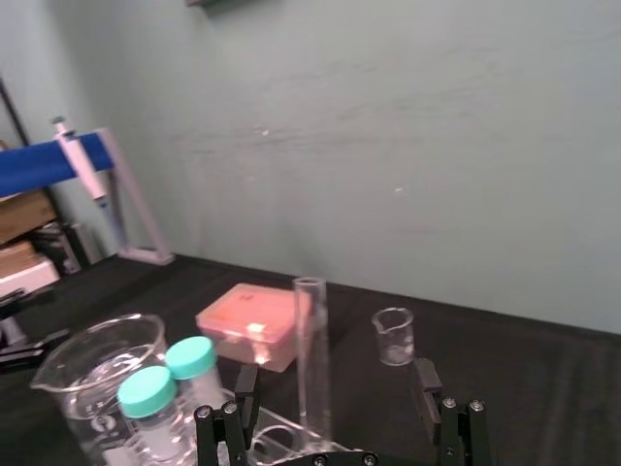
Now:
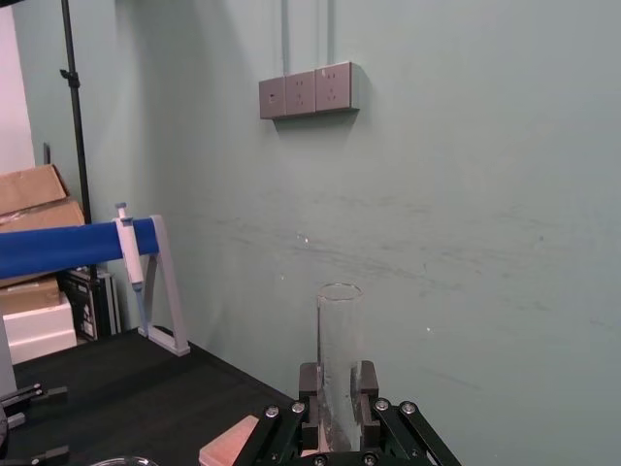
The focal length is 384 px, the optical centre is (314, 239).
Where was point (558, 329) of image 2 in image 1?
[518, 154]
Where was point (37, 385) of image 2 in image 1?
[20, 290]
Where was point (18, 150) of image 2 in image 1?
out of view
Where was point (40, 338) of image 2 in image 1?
hidden
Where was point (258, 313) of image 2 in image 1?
[235, 220]
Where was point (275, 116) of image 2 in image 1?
[202, 0]
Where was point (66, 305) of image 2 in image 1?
[44, 263]
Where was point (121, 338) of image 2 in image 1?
[102, 264]
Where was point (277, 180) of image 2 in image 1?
[221, 75]
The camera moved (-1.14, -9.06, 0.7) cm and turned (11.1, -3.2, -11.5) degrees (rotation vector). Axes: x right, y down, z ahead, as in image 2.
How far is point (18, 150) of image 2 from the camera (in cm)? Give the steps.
In image 1: out of view, so can't triangulate
Depth ≈ 225.2 cm
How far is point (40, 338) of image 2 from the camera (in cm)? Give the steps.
In image 1: hidden, so can't triangulate
Depth ≈ 153.7 cm
